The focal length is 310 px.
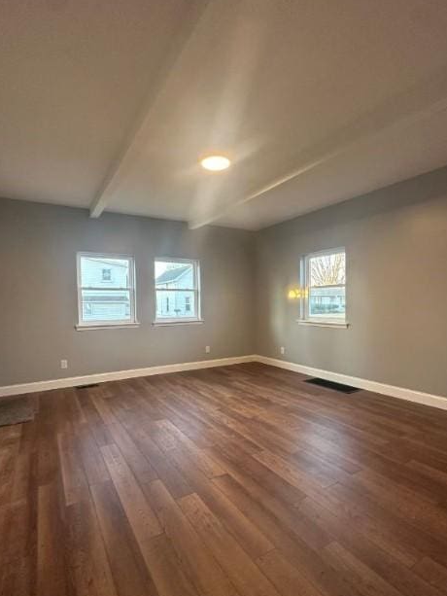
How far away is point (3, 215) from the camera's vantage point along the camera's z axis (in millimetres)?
4211

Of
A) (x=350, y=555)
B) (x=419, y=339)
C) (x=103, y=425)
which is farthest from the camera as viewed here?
(x=419, y=339)

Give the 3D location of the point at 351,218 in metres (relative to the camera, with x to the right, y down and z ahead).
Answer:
(1.83, -1.13, 4.55)

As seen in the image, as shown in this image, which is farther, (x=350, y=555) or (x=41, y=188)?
(x=41, y=188)

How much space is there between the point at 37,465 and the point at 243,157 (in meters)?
3.36

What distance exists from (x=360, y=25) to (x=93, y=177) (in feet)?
9.60

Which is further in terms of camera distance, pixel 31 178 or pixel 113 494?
pixel 31 178

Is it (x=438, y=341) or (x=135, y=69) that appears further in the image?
(x=438, y=341)

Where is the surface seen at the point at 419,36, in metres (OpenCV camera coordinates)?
(1.10, -1.46, 1.86)

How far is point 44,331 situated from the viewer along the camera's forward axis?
4.42m

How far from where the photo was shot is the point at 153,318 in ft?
17.4

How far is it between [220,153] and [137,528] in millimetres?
3134

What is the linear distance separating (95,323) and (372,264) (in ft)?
13.8

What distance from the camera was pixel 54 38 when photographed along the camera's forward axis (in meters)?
1.78

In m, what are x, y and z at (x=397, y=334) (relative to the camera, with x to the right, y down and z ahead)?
(2.22, 0.49, 3.98)

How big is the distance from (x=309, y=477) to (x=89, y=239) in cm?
440

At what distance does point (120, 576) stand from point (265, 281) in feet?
17.3

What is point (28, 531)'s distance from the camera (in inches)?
63.4

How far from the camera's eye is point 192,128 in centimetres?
266

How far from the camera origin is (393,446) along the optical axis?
2630 mm

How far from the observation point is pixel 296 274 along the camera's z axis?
5482 mm

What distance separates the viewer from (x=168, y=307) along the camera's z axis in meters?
5.55

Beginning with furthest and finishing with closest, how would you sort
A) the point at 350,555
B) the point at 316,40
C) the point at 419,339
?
the point at 419,339
the point at 316,40
the point at 350,555
